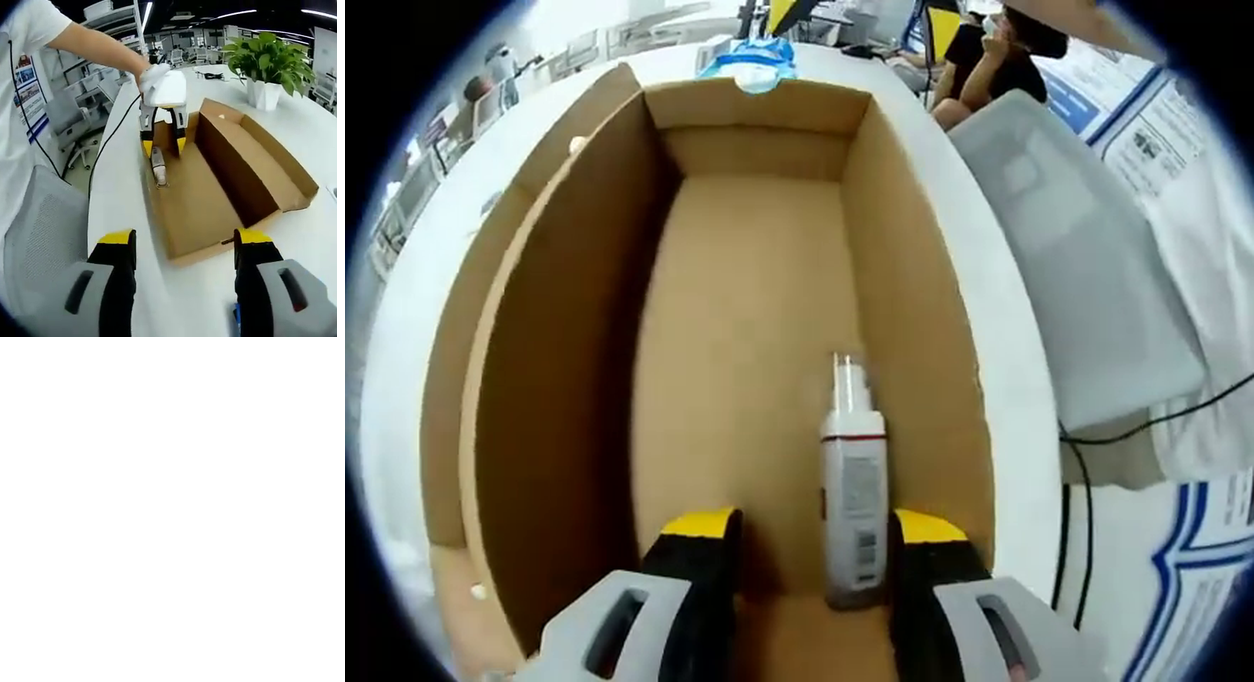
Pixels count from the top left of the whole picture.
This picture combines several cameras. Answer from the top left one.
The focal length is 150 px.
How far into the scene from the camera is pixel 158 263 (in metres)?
0.215

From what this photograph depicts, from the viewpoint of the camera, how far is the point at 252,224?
21.1 cm

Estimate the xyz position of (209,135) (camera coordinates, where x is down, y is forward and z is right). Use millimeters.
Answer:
(-75, 323, 93)

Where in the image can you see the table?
[324,224]

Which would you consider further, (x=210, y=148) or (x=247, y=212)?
(x=210, y=148)

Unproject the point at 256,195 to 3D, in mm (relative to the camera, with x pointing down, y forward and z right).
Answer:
(41, 195, 133)

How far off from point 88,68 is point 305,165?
3824 mm

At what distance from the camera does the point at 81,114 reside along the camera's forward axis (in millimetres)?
1669

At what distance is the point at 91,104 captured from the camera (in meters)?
2.259

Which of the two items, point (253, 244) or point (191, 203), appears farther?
point (191, 203)

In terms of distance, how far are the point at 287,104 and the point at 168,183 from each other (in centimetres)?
69.0

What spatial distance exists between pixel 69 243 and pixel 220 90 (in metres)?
0.867

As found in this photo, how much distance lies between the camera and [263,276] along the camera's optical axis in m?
0.041

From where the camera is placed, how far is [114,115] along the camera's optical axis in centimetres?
68.0

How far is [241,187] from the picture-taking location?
0.237 meters

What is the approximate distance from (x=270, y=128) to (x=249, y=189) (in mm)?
321

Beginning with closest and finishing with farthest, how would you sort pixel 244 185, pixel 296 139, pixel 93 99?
pixel 244 185
pixel 296 139
pixel 93 99

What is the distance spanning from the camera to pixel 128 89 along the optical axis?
1.024 m
